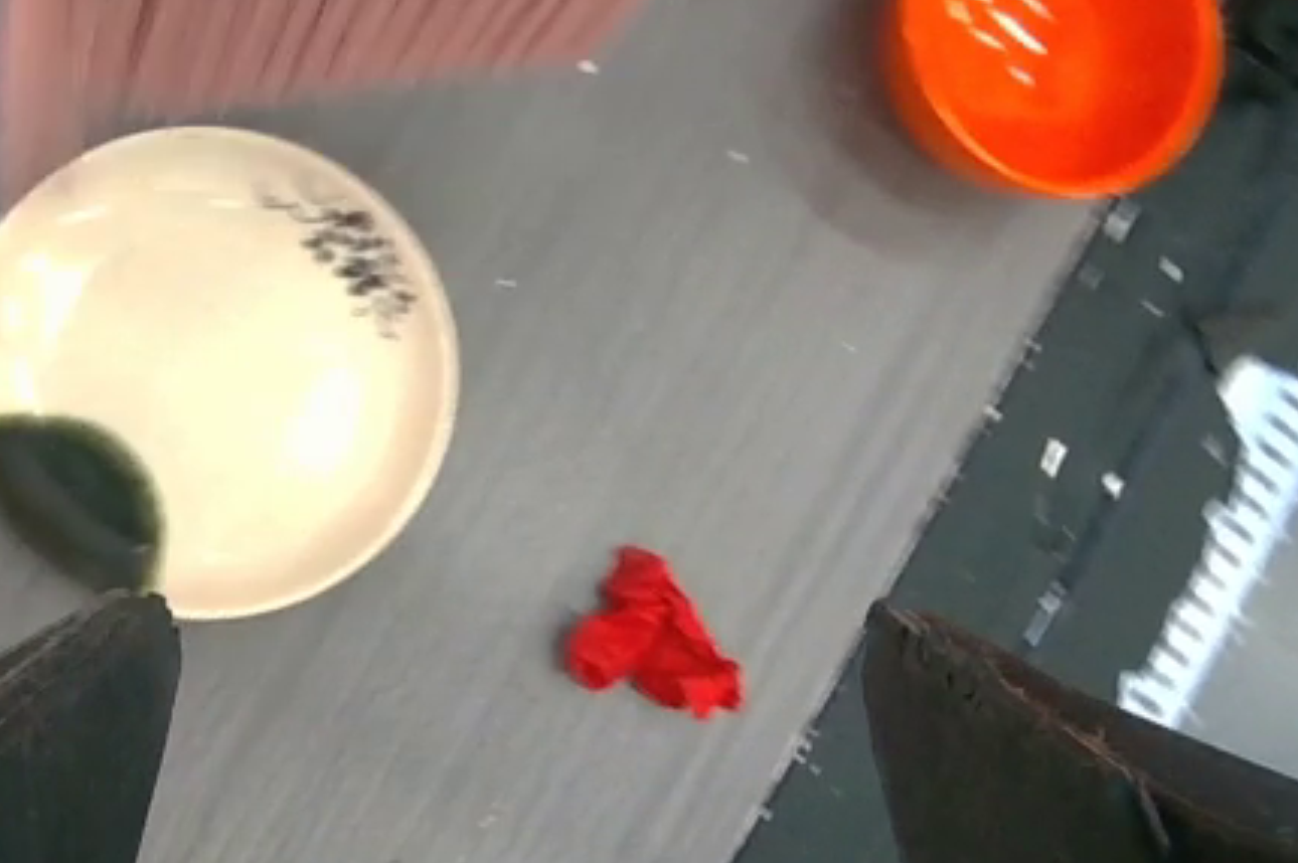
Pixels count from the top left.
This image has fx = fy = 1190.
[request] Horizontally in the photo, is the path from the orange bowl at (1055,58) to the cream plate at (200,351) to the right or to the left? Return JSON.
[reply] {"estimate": "left"}
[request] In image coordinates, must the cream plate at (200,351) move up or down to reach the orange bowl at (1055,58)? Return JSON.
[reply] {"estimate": "up"}
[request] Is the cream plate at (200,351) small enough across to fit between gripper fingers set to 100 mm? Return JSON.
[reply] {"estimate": false}
